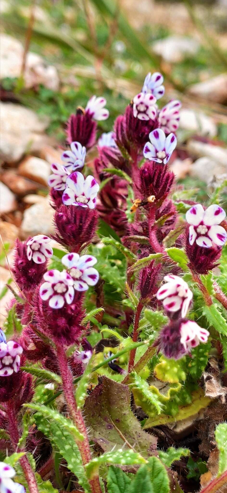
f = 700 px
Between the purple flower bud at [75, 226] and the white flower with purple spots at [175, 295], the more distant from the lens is the purple flower bud.
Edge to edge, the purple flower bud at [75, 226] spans 0.6 inches.
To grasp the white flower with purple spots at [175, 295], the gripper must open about 0.5 inches.
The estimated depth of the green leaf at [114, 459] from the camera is 8.4 inches.
